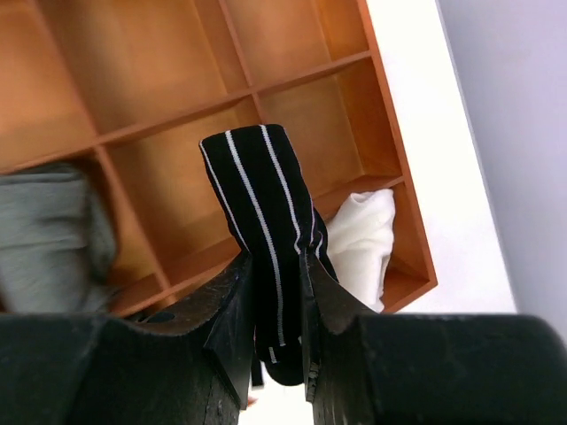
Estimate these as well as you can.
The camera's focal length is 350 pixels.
What depth would a depth sensor at the camera report for point (225, 14), in m? Answer in a sentence.
The depth is 0.177m.
How far back from the lens is point (275, 68), in m? Answer in a sentence.
Point (275, 68) sits about 0.234m away.
Tell me which of point (363, 232) and point (362, 138) is more distant from the lens. Answer in a sentence.
Point (362, 138) is farther.
Point (363, 232) is how far from point (221, 360), in m? Tell me briefly.
~0.154m
Farther one, point (516, 105) or point (50, 305)? Answer in a sentence.
Point (516, 105) is the more distant one.
Find the depth of point (221, 360). In m, please. Tell me briefly.
0.081m, roughly.
How far is point (225, 14) to point (362, 138), in m? Tell me briefly.
Approximately 0.127m.
